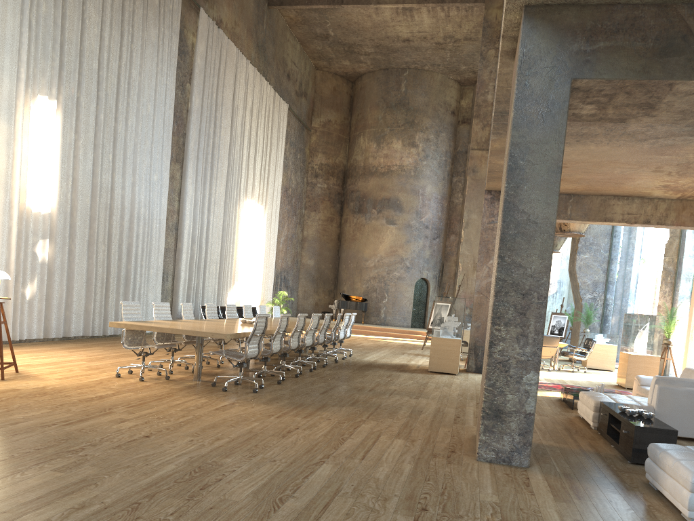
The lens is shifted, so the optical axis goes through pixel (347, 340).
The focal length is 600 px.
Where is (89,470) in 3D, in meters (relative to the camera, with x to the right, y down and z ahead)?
(-1.74, 0.87, 4.01)

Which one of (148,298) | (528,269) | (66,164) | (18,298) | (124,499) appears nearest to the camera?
(124,499)

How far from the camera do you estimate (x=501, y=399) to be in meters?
5.13

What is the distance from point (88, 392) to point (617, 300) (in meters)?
43.1

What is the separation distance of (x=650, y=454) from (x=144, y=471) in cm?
394

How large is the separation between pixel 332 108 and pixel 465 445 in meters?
24.7

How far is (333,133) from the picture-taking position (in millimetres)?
27585

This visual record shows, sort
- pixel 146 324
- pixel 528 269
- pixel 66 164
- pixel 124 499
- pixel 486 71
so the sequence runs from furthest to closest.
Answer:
pixel 486 71 > pixel 66 164 > pixel 146 324 > pixel 528 269 > pixel 124 499

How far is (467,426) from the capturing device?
673 centimetres

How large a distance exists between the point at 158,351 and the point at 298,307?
16246 mm

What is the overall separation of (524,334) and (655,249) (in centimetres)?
3877

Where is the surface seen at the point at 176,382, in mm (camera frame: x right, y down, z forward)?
(-2278, 558, 7959)

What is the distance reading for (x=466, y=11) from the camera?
2056cm

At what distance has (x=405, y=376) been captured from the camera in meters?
11.0

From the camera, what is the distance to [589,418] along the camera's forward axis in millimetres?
7287

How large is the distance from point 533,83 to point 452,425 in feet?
11.7

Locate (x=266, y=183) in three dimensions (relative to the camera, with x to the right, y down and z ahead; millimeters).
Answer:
(-2959, -5753, 21762)

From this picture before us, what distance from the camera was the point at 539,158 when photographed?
497 cm

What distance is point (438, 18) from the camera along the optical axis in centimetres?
2122

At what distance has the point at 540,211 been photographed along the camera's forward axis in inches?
197

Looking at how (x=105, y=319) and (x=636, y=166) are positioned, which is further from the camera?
(x=105, y=319)

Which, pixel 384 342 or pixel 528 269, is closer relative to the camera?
pixel 528 269

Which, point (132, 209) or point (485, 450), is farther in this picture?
point (132, 209)
